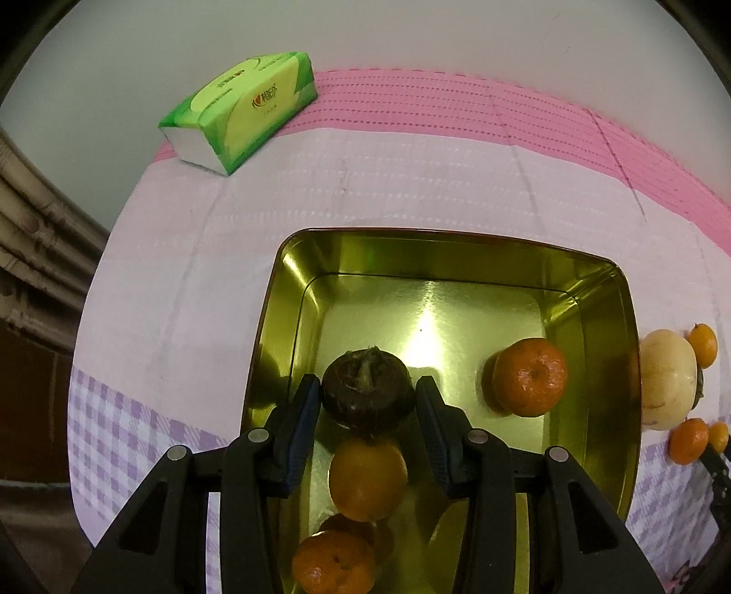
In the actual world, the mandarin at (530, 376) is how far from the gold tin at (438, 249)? about 7.2 centimetres
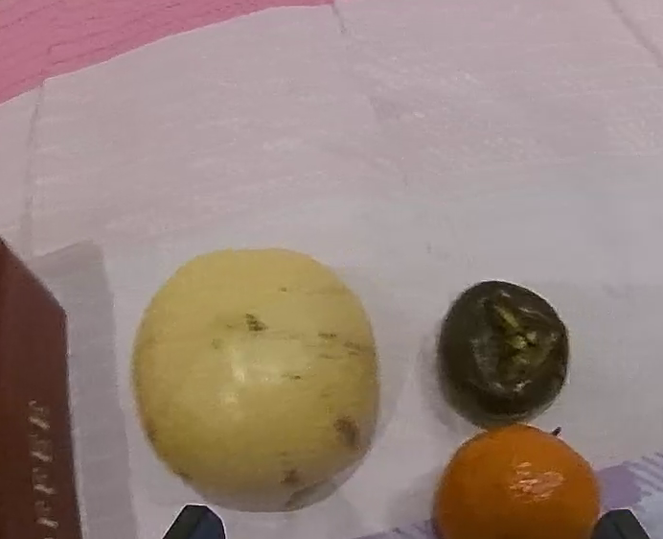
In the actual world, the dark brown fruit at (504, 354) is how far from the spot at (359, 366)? about 3.9 centimetres
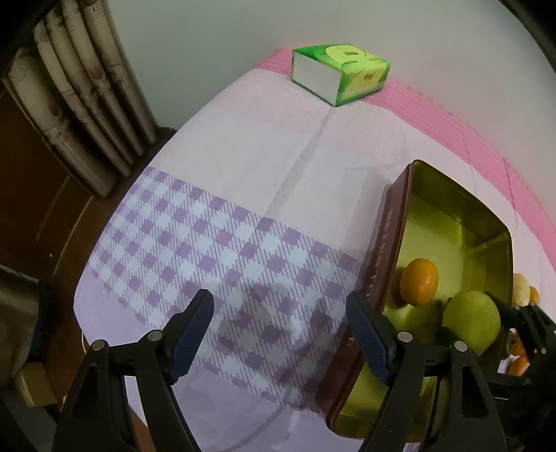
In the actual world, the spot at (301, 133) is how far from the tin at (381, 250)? about 15.7 centimetres
